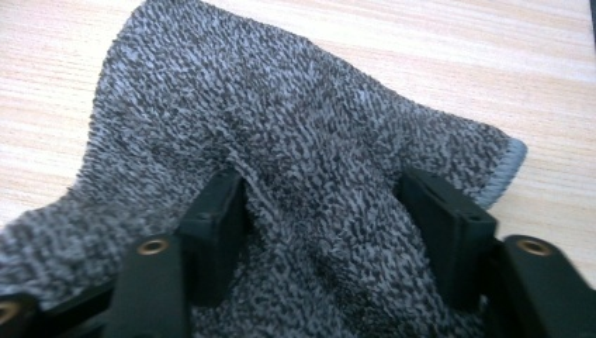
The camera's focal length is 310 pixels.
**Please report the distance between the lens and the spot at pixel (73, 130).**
124 mm

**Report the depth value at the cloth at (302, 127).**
90 mm

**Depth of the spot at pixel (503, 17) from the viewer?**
143 mm

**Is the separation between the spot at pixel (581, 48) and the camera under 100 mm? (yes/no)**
No

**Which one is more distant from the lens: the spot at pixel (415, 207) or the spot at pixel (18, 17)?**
The spot at pixel (18, 17)

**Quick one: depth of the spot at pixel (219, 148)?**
93 mm

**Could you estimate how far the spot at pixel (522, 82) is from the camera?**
133 mm

